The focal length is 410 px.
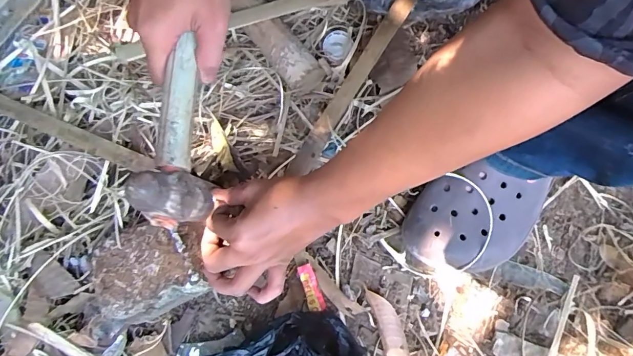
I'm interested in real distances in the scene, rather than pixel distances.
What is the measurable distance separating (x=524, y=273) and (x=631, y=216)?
0.14 m

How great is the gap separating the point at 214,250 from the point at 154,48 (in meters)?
0.19

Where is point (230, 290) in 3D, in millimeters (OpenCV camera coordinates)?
(-78, 102, 370)

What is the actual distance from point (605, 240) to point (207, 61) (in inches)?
17.78

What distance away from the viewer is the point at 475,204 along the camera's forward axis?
416 mm

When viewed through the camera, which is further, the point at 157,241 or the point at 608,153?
the point at 157,241

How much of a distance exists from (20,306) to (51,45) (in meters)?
0.31

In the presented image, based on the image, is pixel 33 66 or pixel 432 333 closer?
pixel 432 333

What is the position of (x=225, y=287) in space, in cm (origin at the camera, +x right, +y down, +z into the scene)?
(-8.3, 10.0, 37.3)

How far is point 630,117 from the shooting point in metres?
0.24

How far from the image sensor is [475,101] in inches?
9.51

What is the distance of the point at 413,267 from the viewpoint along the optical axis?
0.45 m

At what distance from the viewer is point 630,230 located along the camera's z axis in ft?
1.47

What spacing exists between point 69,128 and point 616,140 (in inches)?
19.94

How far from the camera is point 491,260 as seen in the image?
0.41 m

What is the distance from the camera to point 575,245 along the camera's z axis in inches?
17.61

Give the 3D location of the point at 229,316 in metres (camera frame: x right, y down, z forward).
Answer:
(-0.098, 0.156, 0.457)

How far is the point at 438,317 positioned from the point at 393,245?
0.291 ft

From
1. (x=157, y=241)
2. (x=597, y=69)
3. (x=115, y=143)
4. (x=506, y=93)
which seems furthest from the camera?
(x=115, y=143)

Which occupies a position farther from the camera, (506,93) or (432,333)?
(432,333)

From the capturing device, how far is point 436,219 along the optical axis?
1.371 feet

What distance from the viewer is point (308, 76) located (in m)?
0.47

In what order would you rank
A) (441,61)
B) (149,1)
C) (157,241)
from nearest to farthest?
(441,61), (149,1), (157,241)
